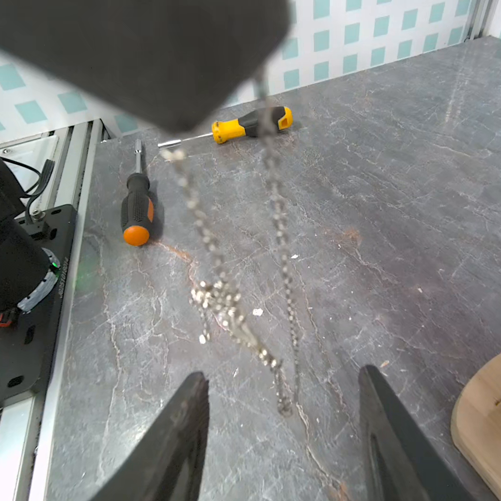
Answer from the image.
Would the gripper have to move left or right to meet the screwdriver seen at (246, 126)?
Left.

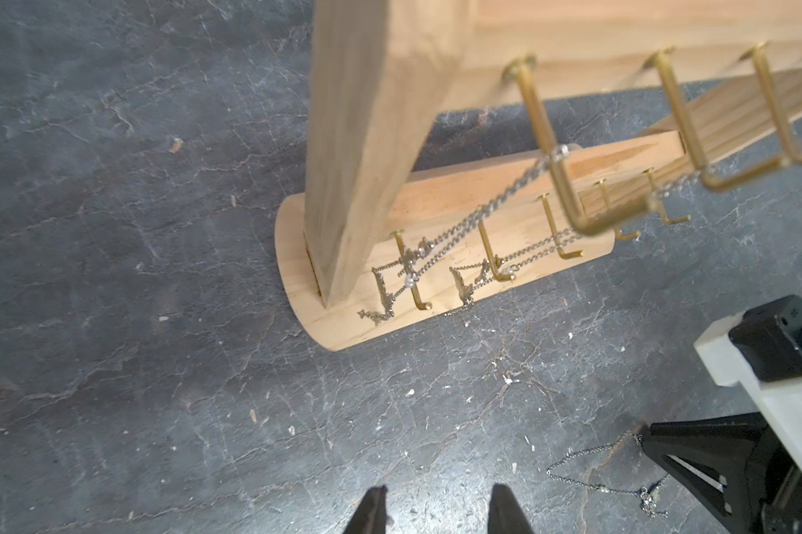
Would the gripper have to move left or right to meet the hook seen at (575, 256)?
Right.

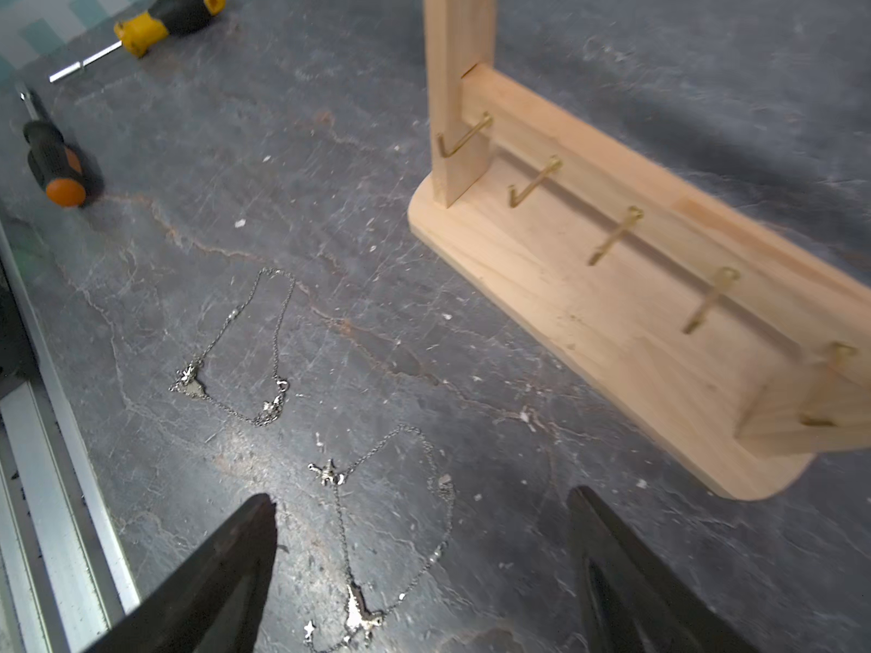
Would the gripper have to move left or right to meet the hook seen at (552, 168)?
Right.

